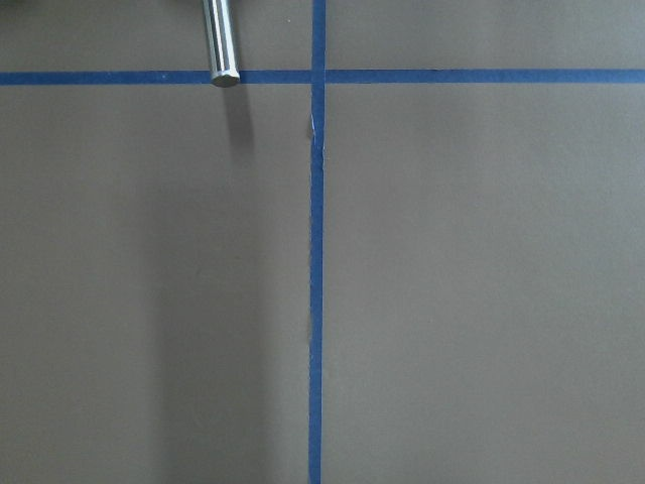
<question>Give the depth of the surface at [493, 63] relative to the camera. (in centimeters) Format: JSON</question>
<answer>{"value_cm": 34.6}</answer>
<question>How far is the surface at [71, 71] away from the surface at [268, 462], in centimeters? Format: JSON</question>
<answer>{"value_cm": 34.2}</answer>
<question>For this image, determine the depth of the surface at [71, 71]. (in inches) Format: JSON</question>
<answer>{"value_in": 14.1}</answer>
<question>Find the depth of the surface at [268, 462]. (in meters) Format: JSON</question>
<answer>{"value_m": 0.370}</answer>
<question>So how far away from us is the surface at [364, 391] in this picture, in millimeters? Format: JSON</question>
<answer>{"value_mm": 364}</answer>
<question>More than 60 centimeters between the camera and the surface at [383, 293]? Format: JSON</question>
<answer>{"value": false}</answer>
